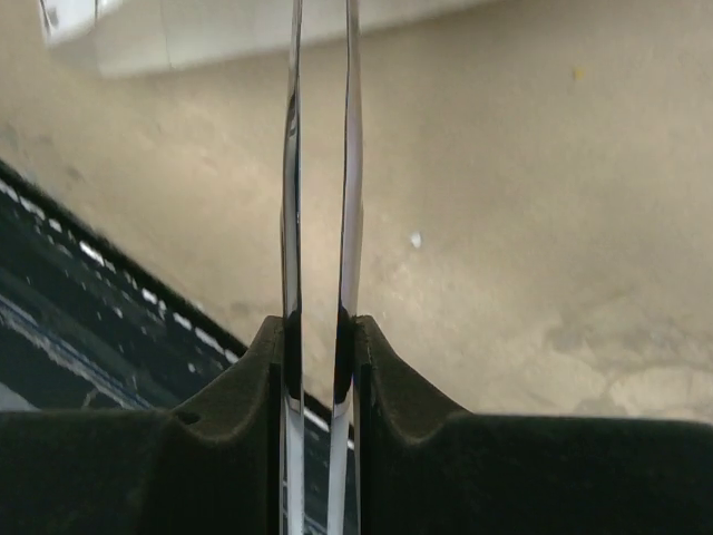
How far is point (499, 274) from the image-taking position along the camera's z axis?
212 mm

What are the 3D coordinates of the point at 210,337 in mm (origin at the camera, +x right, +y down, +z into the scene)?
(-75, 35, 240)

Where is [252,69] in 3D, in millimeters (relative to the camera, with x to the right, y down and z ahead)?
(-43, -81, 195)

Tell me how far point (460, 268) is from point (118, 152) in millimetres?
163

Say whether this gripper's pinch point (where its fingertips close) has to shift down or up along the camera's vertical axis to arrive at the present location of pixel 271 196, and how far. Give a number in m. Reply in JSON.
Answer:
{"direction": "up", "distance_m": 0.049}

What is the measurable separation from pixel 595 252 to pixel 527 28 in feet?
0.30

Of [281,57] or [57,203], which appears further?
[57,203]

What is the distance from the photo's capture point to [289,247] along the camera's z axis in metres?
0.22

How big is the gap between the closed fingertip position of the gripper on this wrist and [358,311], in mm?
78

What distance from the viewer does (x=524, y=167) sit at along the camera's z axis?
0.20 m

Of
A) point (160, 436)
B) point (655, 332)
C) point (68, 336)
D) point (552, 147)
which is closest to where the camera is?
point (160, 436)

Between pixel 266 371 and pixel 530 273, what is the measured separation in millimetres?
148

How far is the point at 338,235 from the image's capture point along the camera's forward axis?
0.22 meters

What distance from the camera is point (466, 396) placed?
0.23 m

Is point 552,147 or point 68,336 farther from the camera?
point 68,336

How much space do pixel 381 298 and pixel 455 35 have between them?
4.39 inches

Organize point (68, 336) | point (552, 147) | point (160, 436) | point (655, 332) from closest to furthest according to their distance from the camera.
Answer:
point (160, 436) → point (552, 147) → point (655, 332) → point (68, 336)

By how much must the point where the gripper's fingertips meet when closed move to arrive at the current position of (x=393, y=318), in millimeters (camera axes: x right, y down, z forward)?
(28, 6, 76)

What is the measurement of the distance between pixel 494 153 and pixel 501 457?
178mm

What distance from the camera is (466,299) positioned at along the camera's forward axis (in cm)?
21.8

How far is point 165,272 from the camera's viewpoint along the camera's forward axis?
0.23 m

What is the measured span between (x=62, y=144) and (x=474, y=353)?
215 mm

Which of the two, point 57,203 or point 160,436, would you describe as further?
point 57,203

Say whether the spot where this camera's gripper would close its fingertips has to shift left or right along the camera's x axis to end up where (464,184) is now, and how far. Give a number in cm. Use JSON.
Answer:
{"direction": "right", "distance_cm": 5.4}

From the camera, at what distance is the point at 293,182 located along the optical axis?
210 mm

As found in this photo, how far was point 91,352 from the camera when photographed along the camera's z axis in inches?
9.77

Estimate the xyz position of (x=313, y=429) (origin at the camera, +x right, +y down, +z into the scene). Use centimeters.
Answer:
(-2.3, 8.5, 25.1)
